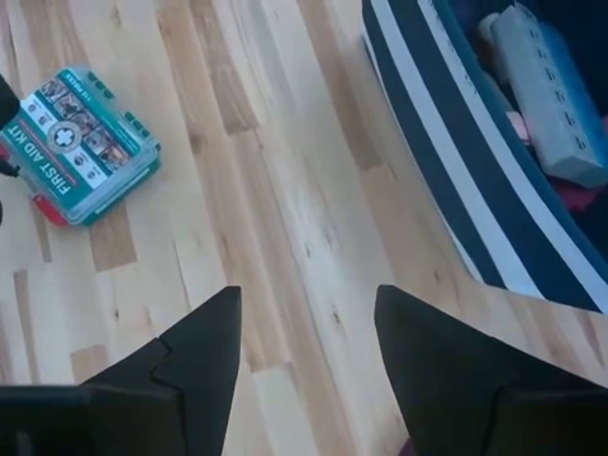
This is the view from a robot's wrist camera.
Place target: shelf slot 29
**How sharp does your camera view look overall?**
Slightly soft and blurry

**Tell me the distance between the camera and the bin seen at [484, 158]. Round it.**
28 centimeters

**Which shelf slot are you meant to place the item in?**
The item should go in shelf slot 29.

**Along the viewing direction, how far away is point [506, 41]? Round it.**
45 centimeters

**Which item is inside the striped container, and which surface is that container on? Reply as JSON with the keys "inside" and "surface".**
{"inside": "long pale pill organizer-like box", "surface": "light wood-look surface"}

**Point [143, 217]: how much farther than point [186, 329]? Round it.**
37 centimeters

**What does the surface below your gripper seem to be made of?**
It seems to be made of light wood planks or a wood-look laminate.

**For this image, determine the depth of point [203, 213]. Round it.**
45 centimeters

